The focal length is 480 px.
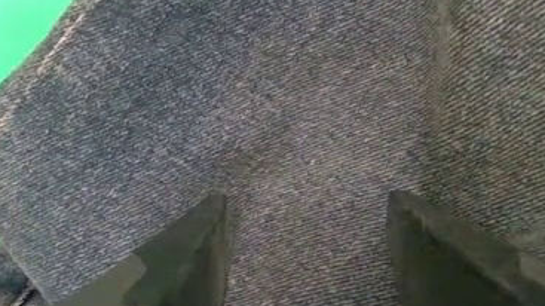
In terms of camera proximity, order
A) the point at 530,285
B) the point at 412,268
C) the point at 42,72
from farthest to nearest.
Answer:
the point at 42,72 → the point at 412,268 → the point at 530,285

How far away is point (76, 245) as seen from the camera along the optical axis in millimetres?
138

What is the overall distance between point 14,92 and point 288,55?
0.08m

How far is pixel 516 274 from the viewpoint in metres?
0.07

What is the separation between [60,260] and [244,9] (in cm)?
9.0

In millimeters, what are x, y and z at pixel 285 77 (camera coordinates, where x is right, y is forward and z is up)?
(4, 137, 21)

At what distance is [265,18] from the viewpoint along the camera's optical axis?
0.14 meters

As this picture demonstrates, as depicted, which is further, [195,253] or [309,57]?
[309,57]

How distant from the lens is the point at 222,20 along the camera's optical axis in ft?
0.45

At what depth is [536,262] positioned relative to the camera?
7.3 cm

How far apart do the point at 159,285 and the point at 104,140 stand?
3.25 inches

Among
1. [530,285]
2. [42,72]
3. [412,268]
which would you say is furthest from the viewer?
[42,72]

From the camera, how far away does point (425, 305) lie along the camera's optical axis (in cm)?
8.8

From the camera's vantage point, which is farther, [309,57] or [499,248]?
[309,57]

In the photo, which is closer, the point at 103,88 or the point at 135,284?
the point at 135,284

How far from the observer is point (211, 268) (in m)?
0.08

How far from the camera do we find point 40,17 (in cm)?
15.9

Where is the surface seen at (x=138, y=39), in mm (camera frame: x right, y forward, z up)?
(-38, 134, 32)

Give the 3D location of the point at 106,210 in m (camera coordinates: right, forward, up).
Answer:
(-0.048, 0.138, -0.016)

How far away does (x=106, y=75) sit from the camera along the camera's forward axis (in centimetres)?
13.4

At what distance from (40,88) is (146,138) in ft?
0.10

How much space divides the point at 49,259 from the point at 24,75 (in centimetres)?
5.4

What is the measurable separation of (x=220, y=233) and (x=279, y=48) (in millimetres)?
66
